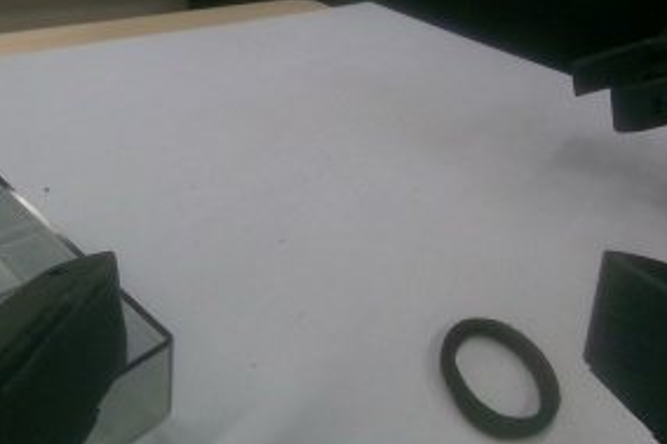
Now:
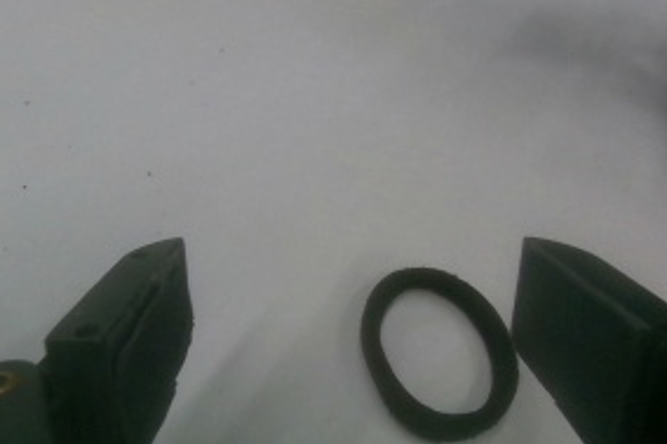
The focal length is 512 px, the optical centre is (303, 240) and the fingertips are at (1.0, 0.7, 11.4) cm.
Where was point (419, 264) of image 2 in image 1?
[483, 315]
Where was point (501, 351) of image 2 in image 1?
[546, 385]
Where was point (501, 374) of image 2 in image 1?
[546, 400]
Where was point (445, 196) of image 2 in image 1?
[502, 269]
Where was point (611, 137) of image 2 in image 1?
[638, 233]
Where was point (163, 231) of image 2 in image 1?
[275, 282]
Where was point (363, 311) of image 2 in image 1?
[442, 344]
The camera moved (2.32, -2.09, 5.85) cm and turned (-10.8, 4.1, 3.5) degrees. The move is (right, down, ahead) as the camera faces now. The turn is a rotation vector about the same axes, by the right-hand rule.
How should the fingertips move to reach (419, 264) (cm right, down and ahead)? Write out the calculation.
Same point in image 1: (483, 315)
Lens distortion: small
Without the rotation = (483, 315) rotated by (10.8, -4.1, -3.5) degrees = (443, 208)
Shift in y = 208 - 264 = -56 px
Pixels from centre = 208 - 240 = -32 px
Depth = (focal length · move down - pixels from centre · move ahead) / shift = (512 · (-2.09) - (-32) · 5.85) / (-56) = (-1070.08 - (-187.2)) / (-56) = -882.88 / (-56) = 15.8 cm
Right of the camera = (x - centre x) · depth / focal length = (419 - 303) · 15.8 / 512 = 3.6 cm
Down from the camera = (y - centre y) · depth / focal length = (264 - 240) · 15.8 / 512 = 0.7 cm
From the fingertips = (right, down, depth) - fingertips = (3.6, 0.7, 15.8) - (1.0, 0.7, 11.4) = (2.6, 0.0, 4.4) cm
Between the fingers? no
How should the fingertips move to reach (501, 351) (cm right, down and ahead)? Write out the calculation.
Same point in image 1: (546, 385)
Lens distortion: small
Without the rotation = (546, 385) rotated by (10.8, -4.1, -3.5) degrees = (501, 269)
Shift in y = 269 - 351 = -82 px
Pixels from centre = 269 - 240 = 29 px
Depth = (focal length · move down - pixels from centre · move ahead) / shift = (512 · (-2.09) - 29 · 5.85) / (-82) = (-1070.08 - 169.65) / (-82) = -1239.73 / (-82) = 15.1 cm
Right of the camera = (x - centre x) · depth / focal length = (501 - 303) · 15.1 / 512 = 5.8 cm
Down from the camera = (y - centre y) · depth / focal length = (351 - 240) · 15.1 / 512 = 3.3 cm
From the fingertips = (right, down, depth) - fingertips = (5.8, 3.3, 15.1) - (1.0, 0.7, 11.4) = (4.8, 2.6, 3.7) cm
Between the fingers? no
